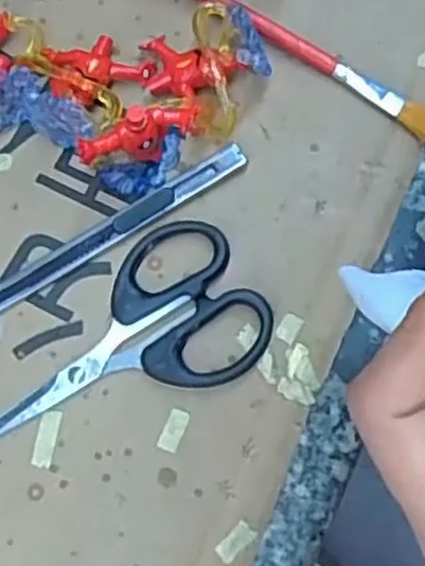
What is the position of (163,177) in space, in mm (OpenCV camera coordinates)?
(-21, -45, 331)

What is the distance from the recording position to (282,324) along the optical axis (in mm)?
319

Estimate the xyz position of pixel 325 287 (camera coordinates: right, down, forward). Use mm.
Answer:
(46, 1, 324)

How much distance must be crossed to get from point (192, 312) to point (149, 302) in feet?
0.057

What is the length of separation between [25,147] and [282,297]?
12.8 centimetres

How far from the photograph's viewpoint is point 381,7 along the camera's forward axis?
1.138 feet

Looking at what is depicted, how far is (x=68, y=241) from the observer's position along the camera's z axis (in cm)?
33.0

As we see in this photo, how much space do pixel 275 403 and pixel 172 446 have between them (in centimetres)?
4.3

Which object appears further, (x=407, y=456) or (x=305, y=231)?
(x=305, y=231)

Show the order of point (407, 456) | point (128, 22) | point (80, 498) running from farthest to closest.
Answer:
point (128, 22) → point (80, 498) → point (407, 456)

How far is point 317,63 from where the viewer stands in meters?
0.336

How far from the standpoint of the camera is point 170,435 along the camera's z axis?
12.31 inches

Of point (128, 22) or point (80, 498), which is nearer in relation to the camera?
point (80, 498)

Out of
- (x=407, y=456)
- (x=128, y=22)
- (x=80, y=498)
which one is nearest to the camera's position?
(x=407, y=456)

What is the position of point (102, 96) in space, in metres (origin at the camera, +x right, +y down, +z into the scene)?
(-0.046, -0.078, 0.323)

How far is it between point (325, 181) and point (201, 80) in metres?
0.068

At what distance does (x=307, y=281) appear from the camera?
32.4cm

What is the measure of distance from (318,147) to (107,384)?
0.431 ft

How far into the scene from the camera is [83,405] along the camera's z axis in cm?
31.6

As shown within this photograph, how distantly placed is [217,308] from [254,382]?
32 millimetres

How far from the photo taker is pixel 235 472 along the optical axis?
31.1 cm

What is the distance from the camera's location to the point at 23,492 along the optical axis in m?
0.310

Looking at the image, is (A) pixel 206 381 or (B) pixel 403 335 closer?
(B) pixel 403 335
